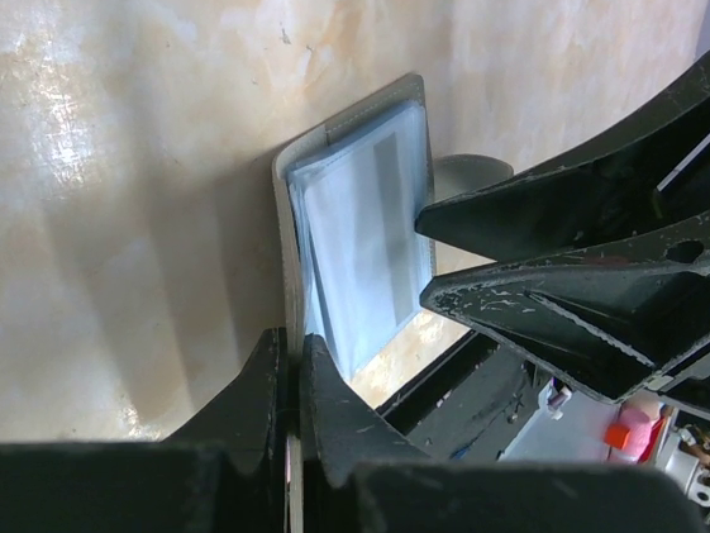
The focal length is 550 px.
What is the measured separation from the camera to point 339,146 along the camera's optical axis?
0.188 meters

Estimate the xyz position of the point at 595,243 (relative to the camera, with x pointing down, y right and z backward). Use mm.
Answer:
(-9, 98, -238)

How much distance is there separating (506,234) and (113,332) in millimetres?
160

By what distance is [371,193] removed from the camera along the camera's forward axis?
0.667 feet

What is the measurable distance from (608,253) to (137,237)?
14.3 centimetres

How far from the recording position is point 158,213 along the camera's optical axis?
14.8 cm

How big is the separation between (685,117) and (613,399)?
101mm

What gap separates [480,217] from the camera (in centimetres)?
22.8

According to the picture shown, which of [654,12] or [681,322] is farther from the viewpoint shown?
[654,12]

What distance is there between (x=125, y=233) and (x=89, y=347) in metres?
0.033

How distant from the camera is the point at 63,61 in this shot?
11.7cm

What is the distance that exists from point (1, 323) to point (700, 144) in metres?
0.246

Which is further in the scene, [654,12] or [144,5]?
[654,12]

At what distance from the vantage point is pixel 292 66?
0.173 meters

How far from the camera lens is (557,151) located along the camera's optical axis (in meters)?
0.375

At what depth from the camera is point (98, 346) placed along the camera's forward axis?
14.3 cm

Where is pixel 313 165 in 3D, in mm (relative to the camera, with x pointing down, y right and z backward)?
(-33, -14, -178)

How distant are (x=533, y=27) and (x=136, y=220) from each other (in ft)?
0.799

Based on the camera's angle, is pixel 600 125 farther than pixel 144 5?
Yes

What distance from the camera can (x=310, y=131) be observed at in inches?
7.31

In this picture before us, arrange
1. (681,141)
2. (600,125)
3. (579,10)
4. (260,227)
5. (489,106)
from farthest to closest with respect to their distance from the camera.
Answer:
(600,125), (579,10), (489,106), (681,141), (260,227)

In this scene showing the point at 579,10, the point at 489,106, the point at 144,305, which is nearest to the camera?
the point at 144,305

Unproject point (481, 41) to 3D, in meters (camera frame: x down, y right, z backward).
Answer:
(-0.103, 0.057, -0.260)
